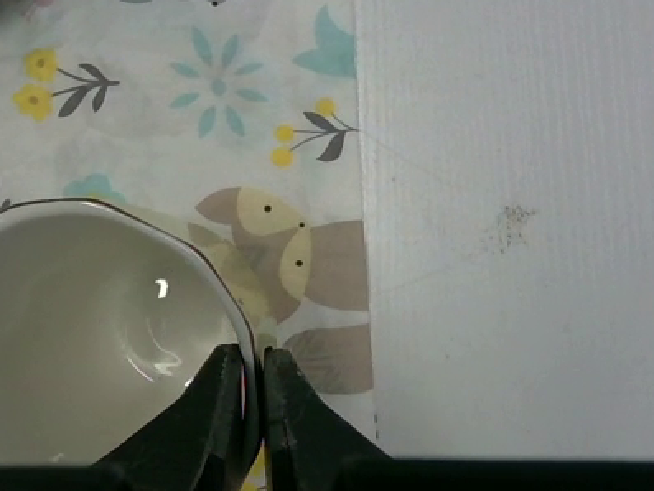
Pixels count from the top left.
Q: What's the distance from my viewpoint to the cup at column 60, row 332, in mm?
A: 175mm.
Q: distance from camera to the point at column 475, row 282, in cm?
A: 25.0cm.
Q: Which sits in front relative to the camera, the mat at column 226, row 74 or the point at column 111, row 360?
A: The point at column 111, row 360.
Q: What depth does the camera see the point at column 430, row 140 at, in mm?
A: 251mm.
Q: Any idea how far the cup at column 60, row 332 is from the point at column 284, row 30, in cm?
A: 14.0cm.
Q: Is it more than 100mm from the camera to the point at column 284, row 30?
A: Yep.
